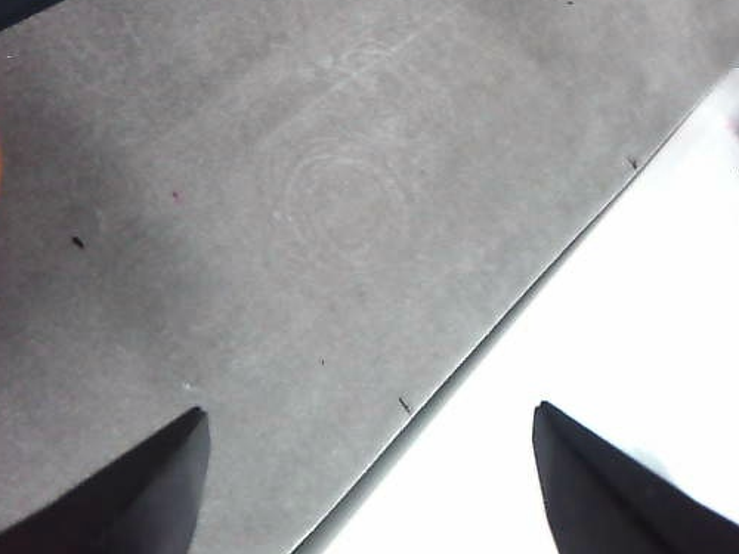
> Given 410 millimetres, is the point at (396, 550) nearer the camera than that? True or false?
True
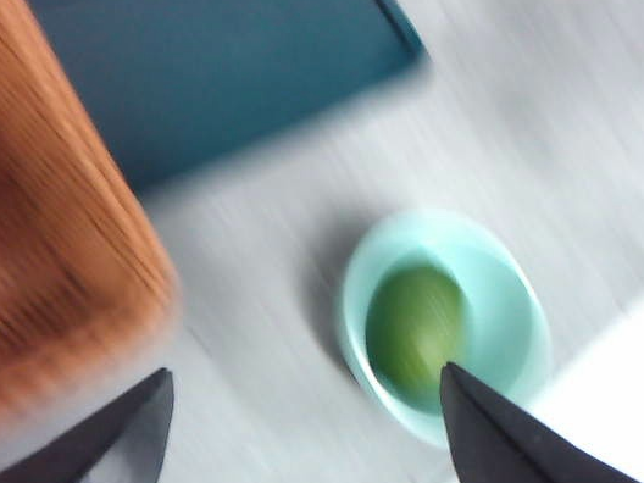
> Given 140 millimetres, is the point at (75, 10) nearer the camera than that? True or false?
False
